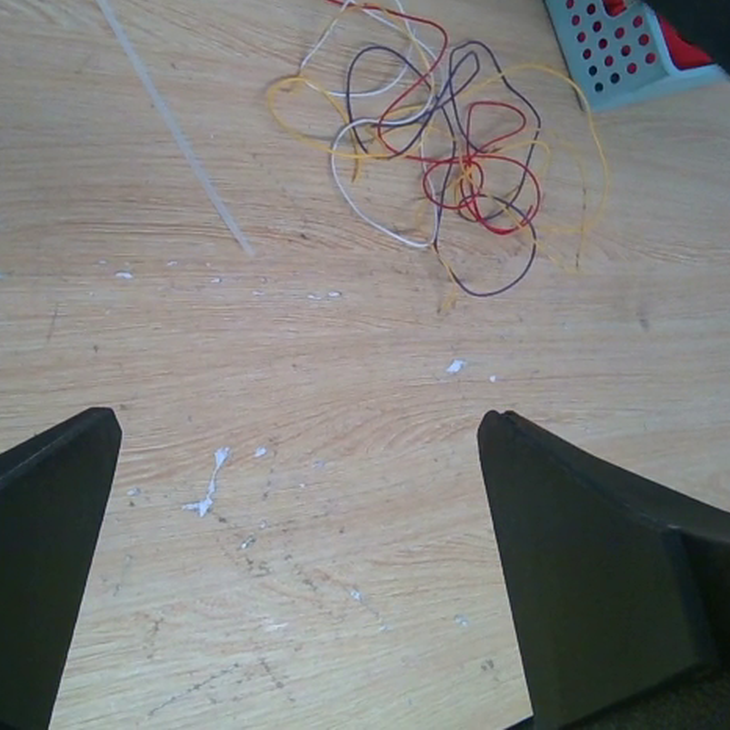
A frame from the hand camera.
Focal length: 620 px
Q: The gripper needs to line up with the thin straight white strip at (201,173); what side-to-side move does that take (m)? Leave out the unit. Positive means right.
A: -0.05
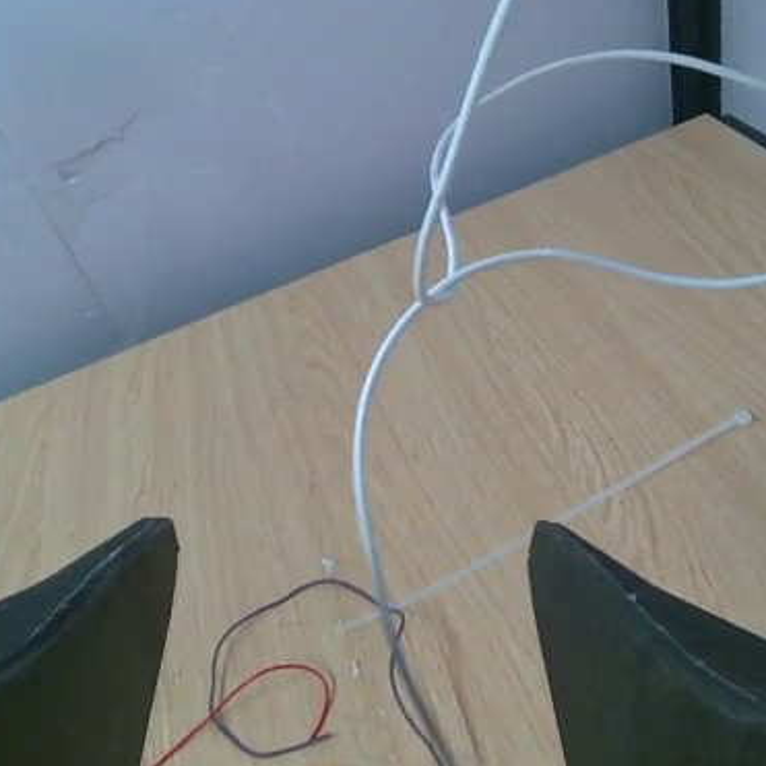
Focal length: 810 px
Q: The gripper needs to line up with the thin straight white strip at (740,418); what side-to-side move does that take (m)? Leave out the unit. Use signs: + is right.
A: 0.19
